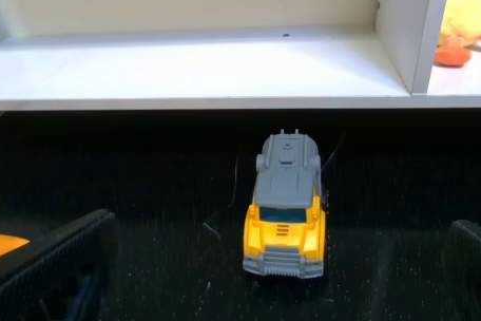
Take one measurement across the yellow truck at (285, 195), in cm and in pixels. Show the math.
Actual size ≈ 10.9 cm
Opposite edges: (283, 275), (288, 134)
Size in pixels = √((288 - 283)² + (275 - 134)²) = 141 px
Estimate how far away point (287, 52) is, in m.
0.386
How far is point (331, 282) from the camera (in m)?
0.250
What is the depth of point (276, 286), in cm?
25.0
